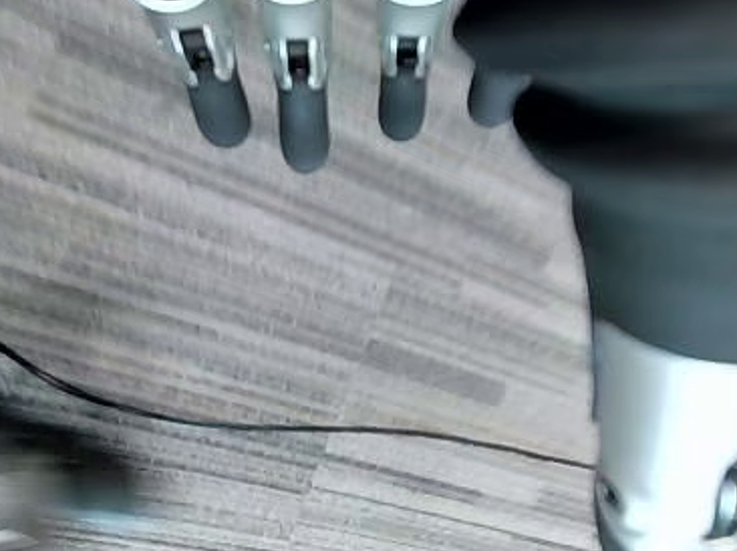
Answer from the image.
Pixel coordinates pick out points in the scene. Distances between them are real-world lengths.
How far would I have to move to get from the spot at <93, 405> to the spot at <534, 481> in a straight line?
21.6 inches

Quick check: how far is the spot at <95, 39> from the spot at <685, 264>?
21.8 inches

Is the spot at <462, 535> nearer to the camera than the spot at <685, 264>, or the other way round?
The spot at <685, 264>

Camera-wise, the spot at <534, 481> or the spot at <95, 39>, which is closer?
The spot at <95, 39>

